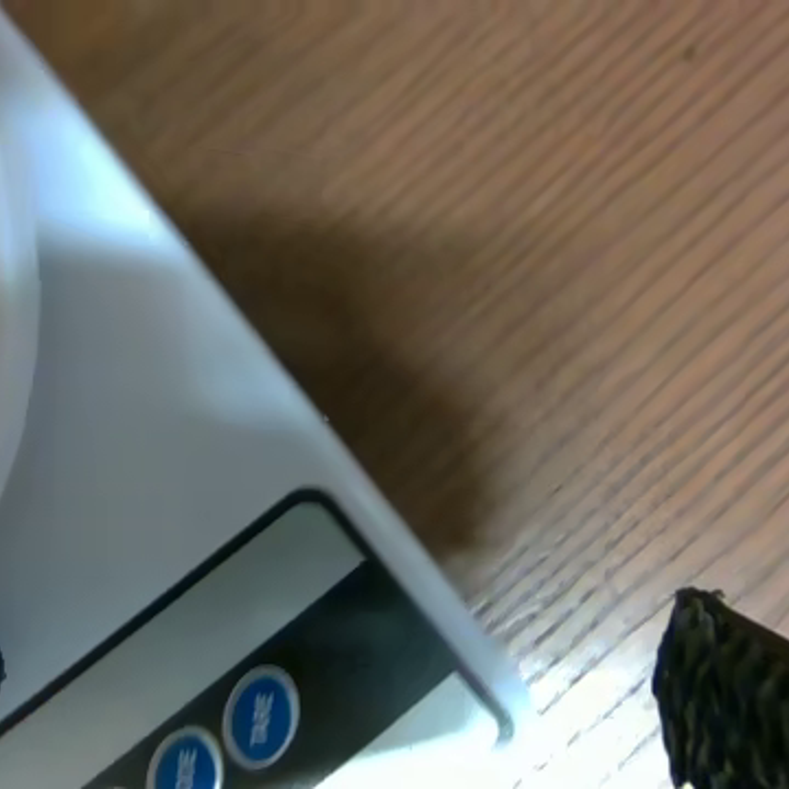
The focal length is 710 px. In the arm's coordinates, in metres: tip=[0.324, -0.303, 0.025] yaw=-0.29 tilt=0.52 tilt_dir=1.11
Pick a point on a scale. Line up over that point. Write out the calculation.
Scale: at (130, 463)
Spot straight below the gripper: (318, 629)
Error right in the image ≈ -0.027 m
Error up in the image ≈ 0.024 m
Image right, in the arm's axes = (cos(yaw), sin(yaw)) = (cos(-0.29), sin(-0.29)) = (0.958, -0.286)
Image up, in the arm's axes = (-sin(yaw), cos(yaw)) = (0.286, 0.958)
Move = error right × image right + error up × image up = -0.027 × (0.958, -0.286) + 0.024 × (0.286, 0.958) = (-0.019, 0.031) m
Goal = tip + move = (0.324, -0.303) + (-0.019, 0.031) = (0.305, -0.272) m
Length of the move = √((-0.019)² + 0.031²) = 0.036 m
Lined up to begin with (within 0.02 m)? 0.036 ≥ 0.02, so no
